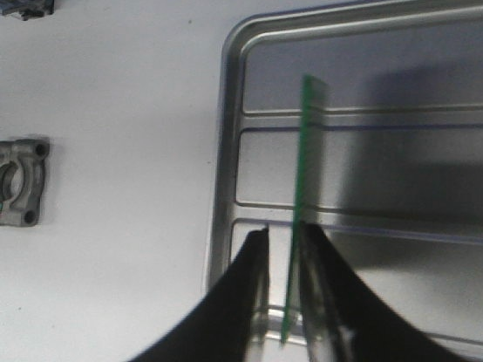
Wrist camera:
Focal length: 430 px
Measured from the fingertips, the silver tray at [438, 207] is 8.7 cm away.
